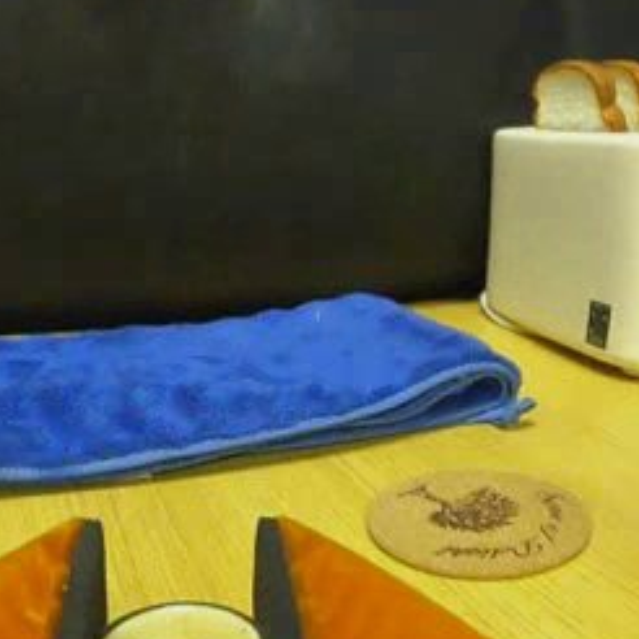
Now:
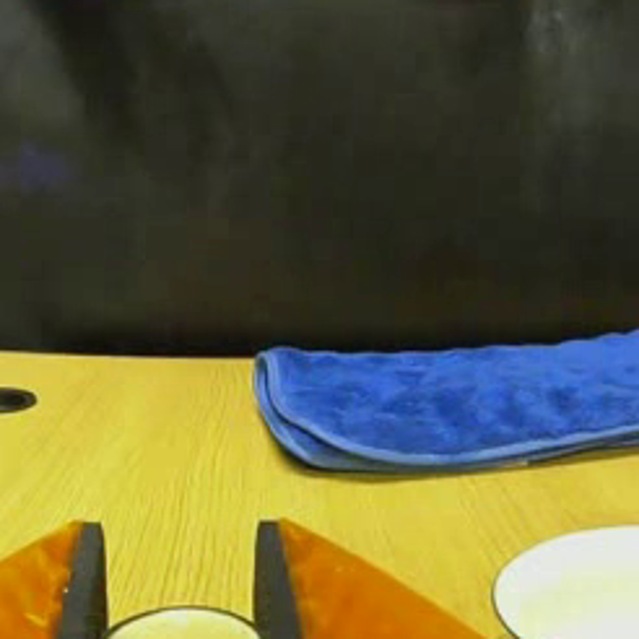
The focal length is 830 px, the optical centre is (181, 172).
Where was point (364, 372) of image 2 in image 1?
out of view
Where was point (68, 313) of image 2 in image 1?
out of view
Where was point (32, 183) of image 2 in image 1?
out of view
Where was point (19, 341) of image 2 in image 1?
out of view
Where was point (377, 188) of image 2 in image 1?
out of view
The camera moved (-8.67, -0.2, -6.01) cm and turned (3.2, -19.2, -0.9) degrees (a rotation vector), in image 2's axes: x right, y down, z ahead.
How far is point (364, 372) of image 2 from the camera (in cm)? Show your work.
Match in image 1: out of view, so can't triangulate
Depth by eye ≈ 51.7 cm
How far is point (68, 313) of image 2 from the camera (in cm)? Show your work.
Match in image 1: out of view, so can't triangulate
Depth by eye ≈ 68.3 cm
